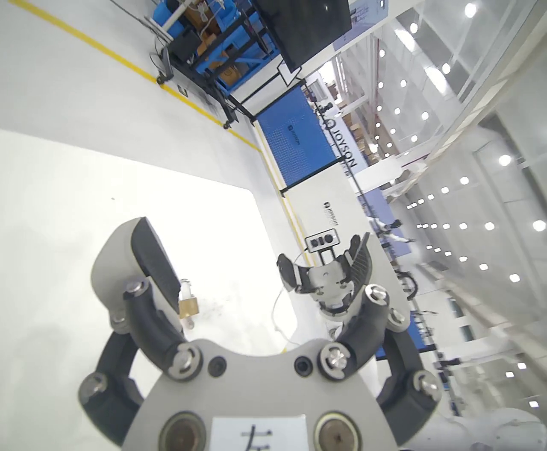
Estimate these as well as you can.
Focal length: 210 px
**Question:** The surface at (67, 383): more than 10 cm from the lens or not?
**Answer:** yes

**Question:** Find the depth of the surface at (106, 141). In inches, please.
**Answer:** roughly 45.4 in

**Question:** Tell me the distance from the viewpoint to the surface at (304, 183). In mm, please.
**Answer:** roughly 3357 mm

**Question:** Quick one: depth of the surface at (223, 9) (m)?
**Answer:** roughly 2.259 m

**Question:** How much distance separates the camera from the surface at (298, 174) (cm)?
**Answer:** roughly 339.2 cm

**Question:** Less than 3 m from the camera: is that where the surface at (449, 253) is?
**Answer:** no

